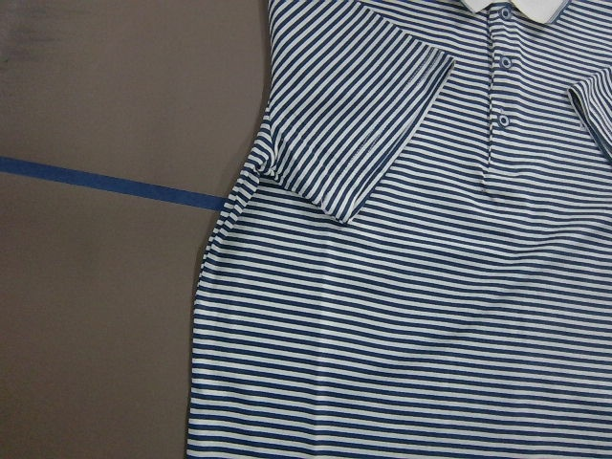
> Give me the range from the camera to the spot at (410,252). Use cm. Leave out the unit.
32.8
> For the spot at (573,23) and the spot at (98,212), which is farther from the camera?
spot at (573,23)
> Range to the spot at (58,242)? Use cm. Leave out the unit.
28.5
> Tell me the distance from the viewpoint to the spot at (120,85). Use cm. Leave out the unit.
31.1
